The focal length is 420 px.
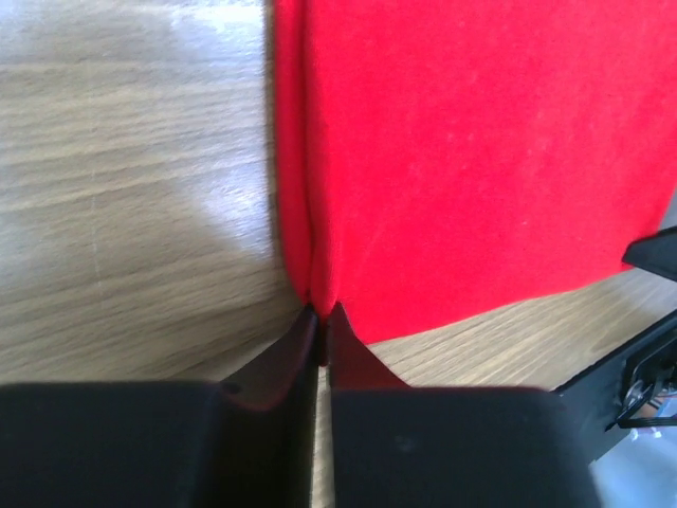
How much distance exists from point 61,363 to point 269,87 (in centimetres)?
9.7

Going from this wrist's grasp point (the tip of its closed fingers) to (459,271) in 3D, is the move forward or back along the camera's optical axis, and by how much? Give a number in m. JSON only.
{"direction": "forward", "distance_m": 0.030}

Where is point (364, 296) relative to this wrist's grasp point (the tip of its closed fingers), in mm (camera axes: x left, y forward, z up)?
(-15, 7, 5)

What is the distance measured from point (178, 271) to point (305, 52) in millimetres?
73

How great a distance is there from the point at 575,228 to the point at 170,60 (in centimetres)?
20.3

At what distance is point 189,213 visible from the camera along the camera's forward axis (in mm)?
119

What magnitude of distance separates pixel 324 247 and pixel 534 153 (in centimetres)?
10.5

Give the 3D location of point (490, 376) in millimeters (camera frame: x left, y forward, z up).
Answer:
(-88, 242, -69)

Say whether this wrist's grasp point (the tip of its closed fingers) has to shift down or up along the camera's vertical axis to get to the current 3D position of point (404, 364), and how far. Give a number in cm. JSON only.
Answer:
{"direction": "down", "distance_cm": 3.1}

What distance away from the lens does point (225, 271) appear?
132 millimetres

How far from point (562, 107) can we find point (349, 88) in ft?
0.347

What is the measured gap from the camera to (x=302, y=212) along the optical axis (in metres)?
0.133

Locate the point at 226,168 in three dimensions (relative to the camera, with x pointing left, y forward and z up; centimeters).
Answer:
(3.3, 12.1, 2.6)

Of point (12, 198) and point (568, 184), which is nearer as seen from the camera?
point (12, 198)

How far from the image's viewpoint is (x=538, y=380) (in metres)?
0.279

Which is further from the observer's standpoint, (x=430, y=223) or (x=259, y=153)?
(x=430, y=223)

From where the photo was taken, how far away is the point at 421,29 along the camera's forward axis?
12.8 cm

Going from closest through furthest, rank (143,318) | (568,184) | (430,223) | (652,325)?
(143,318)
(430,223)
(568,184)
(652,325)

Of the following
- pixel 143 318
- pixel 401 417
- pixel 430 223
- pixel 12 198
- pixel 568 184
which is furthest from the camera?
pixel 568 184

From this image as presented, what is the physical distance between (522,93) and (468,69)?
31 mm

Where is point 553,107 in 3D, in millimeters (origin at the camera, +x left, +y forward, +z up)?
(-89, 172, 63)

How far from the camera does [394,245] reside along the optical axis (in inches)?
6.07

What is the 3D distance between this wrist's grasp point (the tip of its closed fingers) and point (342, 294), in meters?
0.009

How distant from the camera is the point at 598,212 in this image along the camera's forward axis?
8.69 inches

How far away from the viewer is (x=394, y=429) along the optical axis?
31 millimetres

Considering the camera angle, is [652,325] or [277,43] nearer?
[277,43]

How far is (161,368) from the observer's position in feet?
0.427
